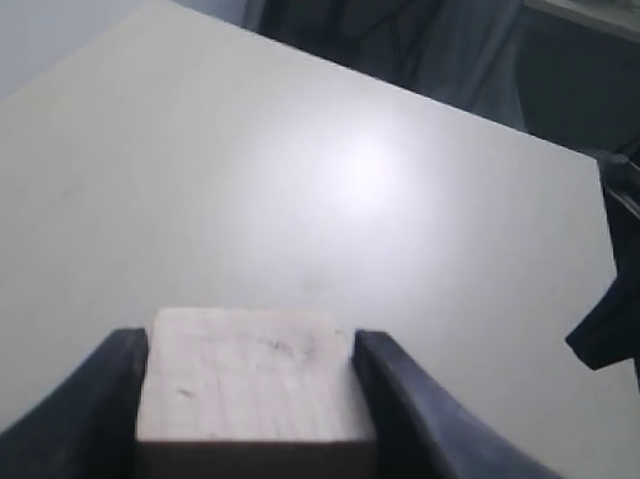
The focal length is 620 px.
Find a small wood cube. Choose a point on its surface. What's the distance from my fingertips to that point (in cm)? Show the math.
Where the fingertips would meet: pixel (258, 376), depth ≈ 12.0 cm
Small wood cube: pixel (256, 437), depth ≈ 8.7 cm
Forward = object depth - fingertip depth = 8.7 - 12.0 = -3.3 cm
Right of the fingertips ≈ -0.1 cm
Down from the fingertips ≈ 0.0 cm
Distance = √(forward² + right² + down²) = √((-3.3)² + (-0.1)² + 0.0²) = 3.3 cm
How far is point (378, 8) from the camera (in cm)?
306.1
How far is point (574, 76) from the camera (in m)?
1.980
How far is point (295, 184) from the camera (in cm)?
69.8
